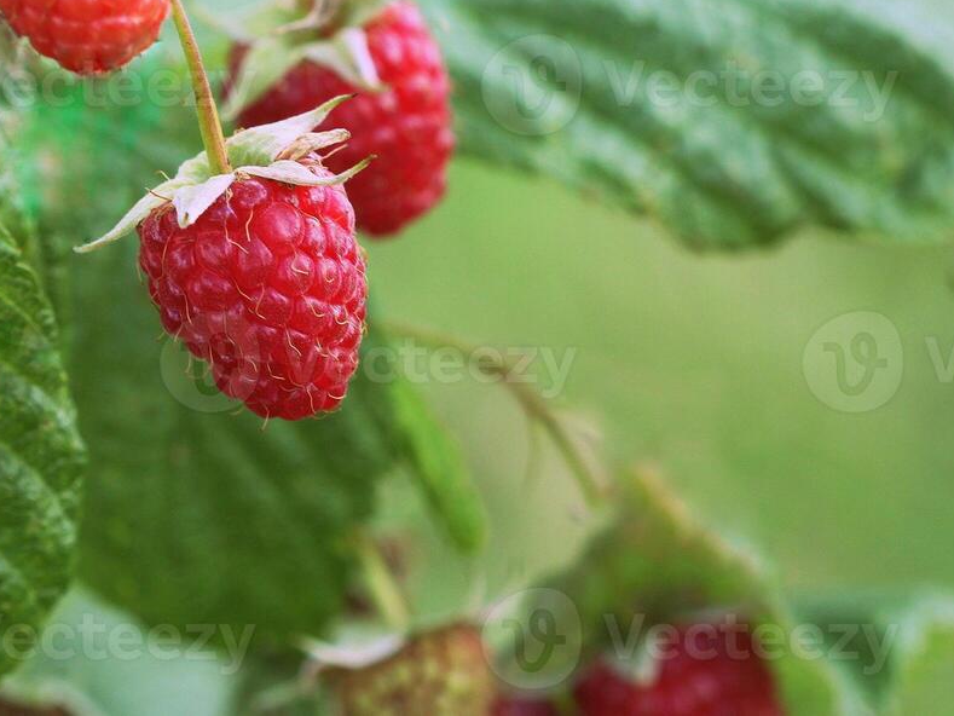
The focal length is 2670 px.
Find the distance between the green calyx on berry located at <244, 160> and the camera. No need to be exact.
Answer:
Relative to the camera, the green calyx on berry located at <244, 160> sits at a depth of 217 millimetres.
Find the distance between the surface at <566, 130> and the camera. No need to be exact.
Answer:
Relative to the camera, the surface at <566, 130> sits at a depth of 313 millimetres.
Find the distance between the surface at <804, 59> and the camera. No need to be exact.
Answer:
Relative to the camera, the surface at <804, 59> sits at a depth of 325 millimetres.
